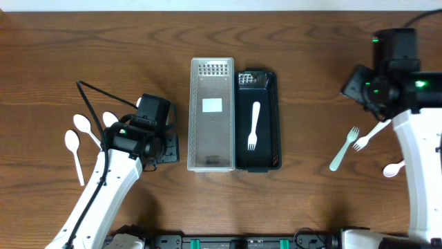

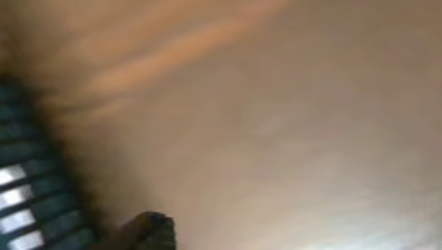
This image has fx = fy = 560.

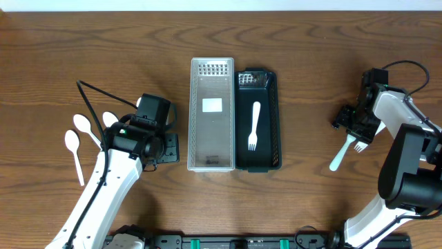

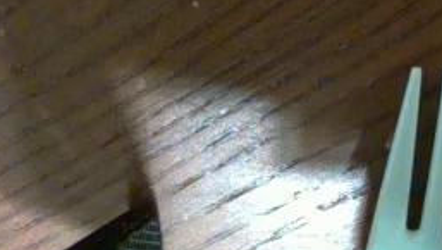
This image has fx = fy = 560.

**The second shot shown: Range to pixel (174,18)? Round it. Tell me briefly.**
Somewhere near 35 centimeters.

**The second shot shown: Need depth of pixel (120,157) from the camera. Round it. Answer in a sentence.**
The depth is 37 centimeters.

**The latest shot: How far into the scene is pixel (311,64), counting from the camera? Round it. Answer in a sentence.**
Pixel (311,64) sits about 8 centimeters away.

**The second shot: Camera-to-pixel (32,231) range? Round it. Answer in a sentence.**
The camera is 32 centimeters from pixel (32,231).

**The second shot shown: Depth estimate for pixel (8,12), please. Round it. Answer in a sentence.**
That's 39 centimeters.

